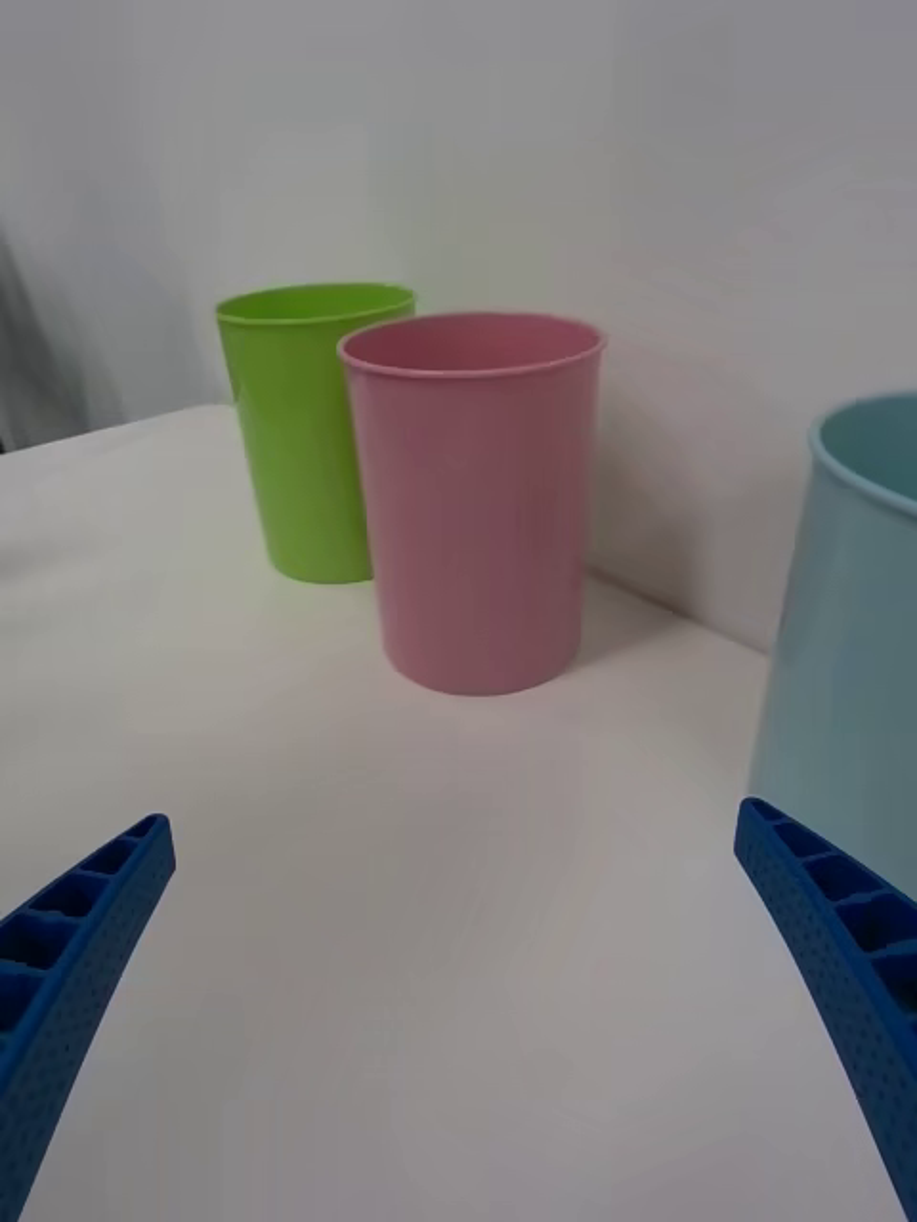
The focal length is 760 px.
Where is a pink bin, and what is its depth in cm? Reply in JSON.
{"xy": [478, 506], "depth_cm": 44.0}
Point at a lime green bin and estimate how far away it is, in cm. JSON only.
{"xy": [308, 430], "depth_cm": 58.3}
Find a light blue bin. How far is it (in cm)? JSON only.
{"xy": [851, 631], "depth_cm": 28.5}
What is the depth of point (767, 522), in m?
0.509
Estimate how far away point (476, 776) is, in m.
0.456
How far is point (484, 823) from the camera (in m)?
0.424
